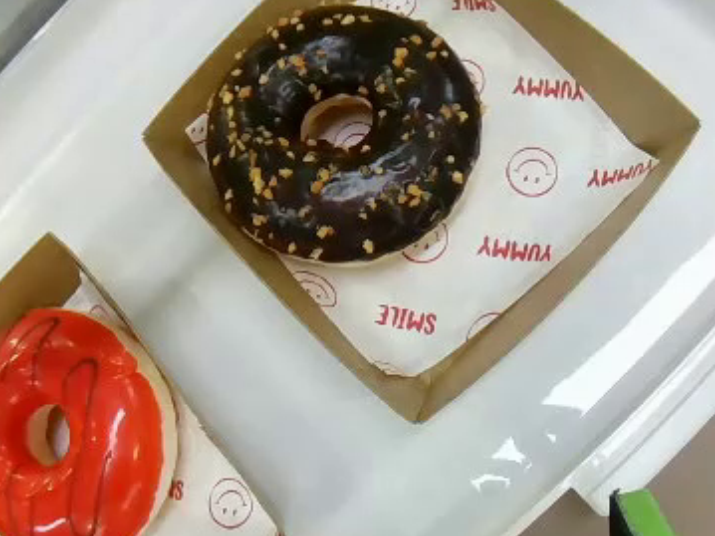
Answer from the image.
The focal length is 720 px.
### The chocolate donut @ [325, 202]: how wide?
9 cm.

### Find the distance between the white tray @ [395, 511] and the camera.
24 cm.

### How far is the red glazed donut @ [72, 511] from me, looking through this camera?
23 cm.

### What distance separates the chocolate donut @ [325, 202] from the camera?
22 cm.

